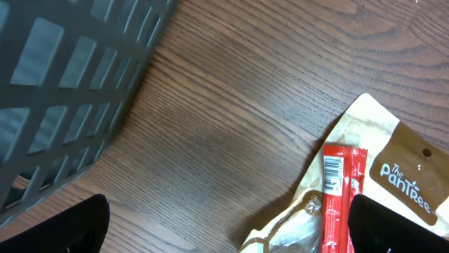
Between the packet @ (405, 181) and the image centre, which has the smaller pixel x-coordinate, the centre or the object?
the centre
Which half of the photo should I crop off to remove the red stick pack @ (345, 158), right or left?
right
